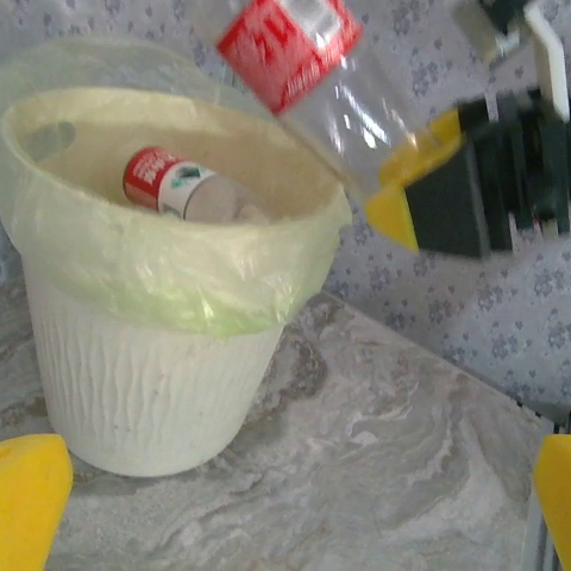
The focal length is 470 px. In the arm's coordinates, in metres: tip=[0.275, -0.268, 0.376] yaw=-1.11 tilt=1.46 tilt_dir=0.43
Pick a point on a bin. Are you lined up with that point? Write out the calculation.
Bin: at (148, 381)
Where the gripper would land if it went straight down: below the image
Gap right in the image ≈ -0.072 m
Gap up in the image ≈ 0.200 m
Image right, in the arm's axes = (cos(yaw), sin(yaw)) = (cos(-1.11), sin(-1.11)) = (0.445, -0.896)
Image up, in the arm's axes = (-sin(yaw), cos(yaw)) = (0.896, 0.445)
Move = gap right · image right + gap up · image up = -0.072 · (0.445, -0.896) + 0.200 · (0.896, 0.445) = (0.147, 0.154) m
Target = tip + move = (0.275, -0.268) + (0.147, 0.154) = (0.422, -0.114) m
Distance to move = √(0.147² + 0.154²) = 0.213 m
Lined up (within 0.02 m)? 0.213 ≥ 0.02, so no
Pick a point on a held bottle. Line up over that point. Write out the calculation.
Held bottle: at (313, 71)
Where the gripper would land if it went straight down: below the image
Gap right in the image ≈ -0.007 m
Gap up in the image ≈ 0.184 m
Image right, in the arm's axes = (cos(yaw), sin(yaw)) = (cos(-1.11), sin(-1.11)) = (0.445, -0.896)
Image up, in the arm's axes = (-sin(yaw), cos(yaw)) = (0.896, 0.445)
Move = gap right · image right + gap up · image up = -0.007 · (0.445, -0.896) + 0.184 · (0.896, 0.445) = (0.162, 0.088) m
Target = tip + move = (0.275, -0.268) + (0.162, 0.088) = (0.437, -0.180) m
Distance to move = √(0.162² + 0.088²) = 0.184 m
Already lined up (within 0.02 m)? 0.184 ≥ 0.02, so no
